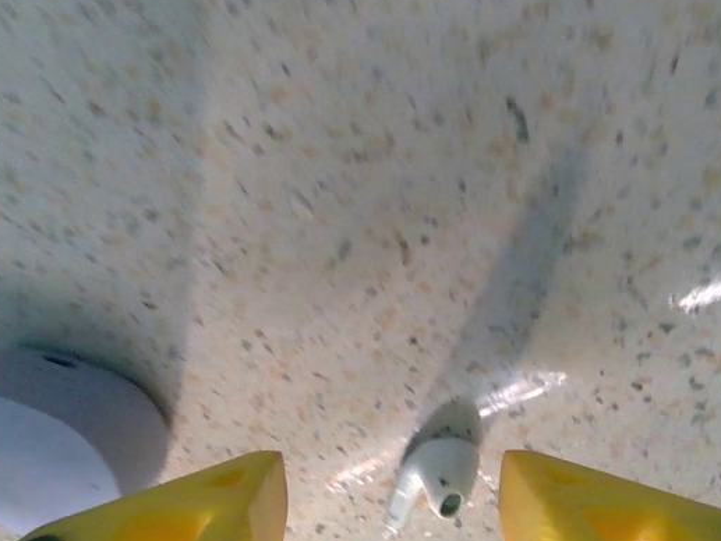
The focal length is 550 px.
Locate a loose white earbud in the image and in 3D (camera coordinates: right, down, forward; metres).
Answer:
(438, 473), at (0.017, 0.044, 0.116)

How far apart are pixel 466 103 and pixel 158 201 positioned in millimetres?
69

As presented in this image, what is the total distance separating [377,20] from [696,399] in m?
0.09

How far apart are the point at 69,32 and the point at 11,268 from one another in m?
0.06

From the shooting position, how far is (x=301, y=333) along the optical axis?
122 millimetres

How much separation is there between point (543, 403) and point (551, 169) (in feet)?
0.16

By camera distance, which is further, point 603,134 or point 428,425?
point 428,425

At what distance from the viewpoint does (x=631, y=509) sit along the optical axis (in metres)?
0.07

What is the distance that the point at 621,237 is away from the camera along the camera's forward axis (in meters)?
0.10

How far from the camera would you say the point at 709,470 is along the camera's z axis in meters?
0.11

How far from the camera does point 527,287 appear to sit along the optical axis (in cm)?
10.5

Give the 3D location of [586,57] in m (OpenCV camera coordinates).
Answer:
(0.038, -0.036, 0.090)

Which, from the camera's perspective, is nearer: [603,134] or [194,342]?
[603,134]

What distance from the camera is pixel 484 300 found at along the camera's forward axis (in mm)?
109

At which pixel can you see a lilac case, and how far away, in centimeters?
(34, 445), 11.9 centimeters

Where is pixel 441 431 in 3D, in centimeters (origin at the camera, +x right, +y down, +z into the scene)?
(1.8, 3.6, 12.1)

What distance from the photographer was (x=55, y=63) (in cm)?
11.7

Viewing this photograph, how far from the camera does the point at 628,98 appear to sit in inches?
3.55
